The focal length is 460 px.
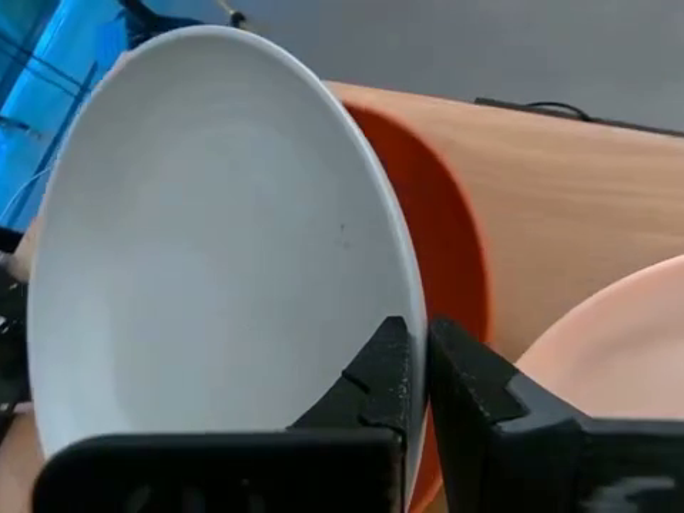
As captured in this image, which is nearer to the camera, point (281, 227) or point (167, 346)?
point (281, 227)

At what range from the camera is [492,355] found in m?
0.081

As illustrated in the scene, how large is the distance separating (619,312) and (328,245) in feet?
0.296

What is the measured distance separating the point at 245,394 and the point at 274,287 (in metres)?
0.038

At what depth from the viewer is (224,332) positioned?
0.164 metres

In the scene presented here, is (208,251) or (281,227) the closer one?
(281,227)

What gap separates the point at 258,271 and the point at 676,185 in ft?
0.475

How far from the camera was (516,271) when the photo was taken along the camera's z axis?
0.171 meters

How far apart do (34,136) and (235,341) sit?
3004mm

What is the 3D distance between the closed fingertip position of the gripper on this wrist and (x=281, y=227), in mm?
57

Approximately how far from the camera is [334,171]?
4.80 inches

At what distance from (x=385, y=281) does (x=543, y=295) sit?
79 mm

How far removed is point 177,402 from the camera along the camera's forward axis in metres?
0.168

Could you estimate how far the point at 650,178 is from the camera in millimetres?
155

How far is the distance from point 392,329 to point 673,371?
0.340ft

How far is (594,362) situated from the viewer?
0.142m

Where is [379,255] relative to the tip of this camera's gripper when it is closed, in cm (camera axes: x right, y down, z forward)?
(-0.8, -1.9, 0.6)

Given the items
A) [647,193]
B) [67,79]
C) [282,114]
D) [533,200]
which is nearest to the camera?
[282,114]

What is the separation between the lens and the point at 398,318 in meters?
0.101

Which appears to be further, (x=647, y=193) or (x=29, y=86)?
(x=29, y=86)

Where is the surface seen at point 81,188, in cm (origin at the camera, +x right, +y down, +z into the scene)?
(-9.8, -2.6, 18.0)

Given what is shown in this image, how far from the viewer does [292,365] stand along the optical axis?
144 millimetres

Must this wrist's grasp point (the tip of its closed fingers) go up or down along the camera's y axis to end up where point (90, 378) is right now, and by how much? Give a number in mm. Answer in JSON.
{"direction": "down", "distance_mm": 28}

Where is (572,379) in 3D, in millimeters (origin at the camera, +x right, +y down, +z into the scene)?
(74, 39, 143)

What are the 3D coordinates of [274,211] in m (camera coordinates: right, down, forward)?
(-0.020, -0.014, 0.144)

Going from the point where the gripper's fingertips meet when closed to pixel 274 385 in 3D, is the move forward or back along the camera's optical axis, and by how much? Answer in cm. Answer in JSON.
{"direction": "forward", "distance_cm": 4.0}

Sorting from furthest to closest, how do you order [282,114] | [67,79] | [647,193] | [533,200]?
[67,79] > [533,200] > [647,193] > [282,114]
